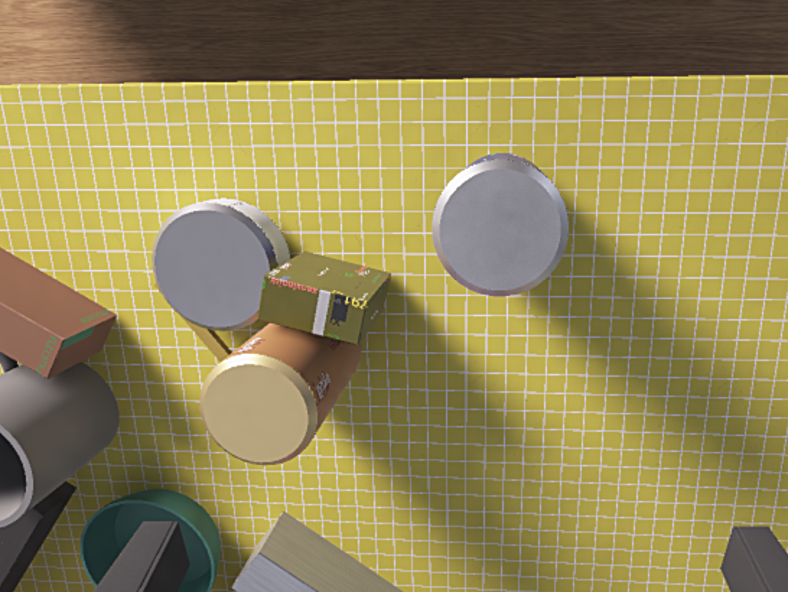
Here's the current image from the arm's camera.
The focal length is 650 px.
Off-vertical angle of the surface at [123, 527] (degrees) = 89
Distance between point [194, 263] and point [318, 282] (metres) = 0.096
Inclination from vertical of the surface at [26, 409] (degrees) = 0
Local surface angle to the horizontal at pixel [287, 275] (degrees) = 89
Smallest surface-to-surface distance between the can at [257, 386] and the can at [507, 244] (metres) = 0.097
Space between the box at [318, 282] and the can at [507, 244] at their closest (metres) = 0.055
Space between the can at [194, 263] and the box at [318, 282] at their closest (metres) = 0.006
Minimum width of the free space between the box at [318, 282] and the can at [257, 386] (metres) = 0.005
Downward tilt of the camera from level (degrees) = 73
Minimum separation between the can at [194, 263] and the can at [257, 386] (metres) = 0.007
